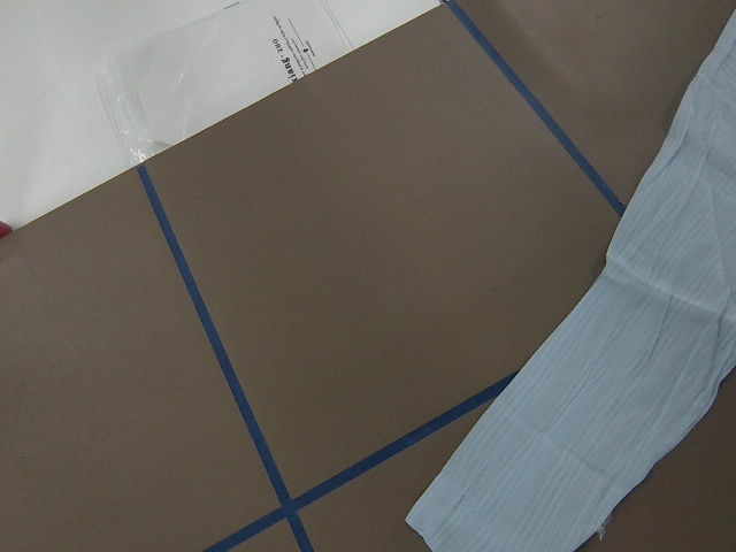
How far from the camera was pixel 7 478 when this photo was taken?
0.50 meters

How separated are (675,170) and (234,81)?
56.1cm

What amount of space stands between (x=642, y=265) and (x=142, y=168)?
1.722 feet

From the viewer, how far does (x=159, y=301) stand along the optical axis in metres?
0.54

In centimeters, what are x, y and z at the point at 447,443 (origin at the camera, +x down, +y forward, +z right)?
(14.2, 46.3, 6.9)

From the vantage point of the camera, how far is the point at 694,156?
0.52m

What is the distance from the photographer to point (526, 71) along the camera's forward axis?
0.57m

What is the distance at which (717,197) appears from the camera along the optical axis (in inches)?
19.73

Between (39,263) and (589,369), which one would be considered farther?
(39,263)

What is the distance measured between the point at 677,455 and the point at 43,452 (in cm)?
56.6

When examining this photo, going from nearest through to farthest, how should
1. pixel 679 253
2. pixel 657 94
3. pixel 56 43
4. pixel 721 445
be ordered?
pixel 721 445, pixel 679 253, pixel 657 94, pixel 56 43

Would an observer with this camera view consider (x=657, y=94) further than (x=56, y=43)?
No

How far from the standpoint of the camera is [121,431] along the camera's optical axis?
0.50 metres

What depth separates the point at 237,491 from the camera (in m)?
0.47

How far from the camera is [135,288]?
0.55 m

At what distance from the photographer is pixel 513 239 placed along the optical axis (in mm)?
515

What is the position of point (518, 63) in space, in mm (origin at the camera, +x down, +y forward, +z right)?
(-233, 579, 162)

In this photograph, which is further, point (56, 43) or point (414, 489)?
point (56, 43)

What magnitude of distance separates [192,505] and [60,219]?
0.34 m

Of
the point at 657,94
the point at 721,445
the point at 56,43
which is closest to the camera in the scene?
the point at 721,445

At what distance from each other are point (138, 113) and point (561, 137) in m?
0.56

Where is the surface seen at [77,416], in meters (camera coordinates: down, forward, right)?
(0.132, 0.511, -0.278)

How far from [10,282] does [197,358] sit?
23.4cm
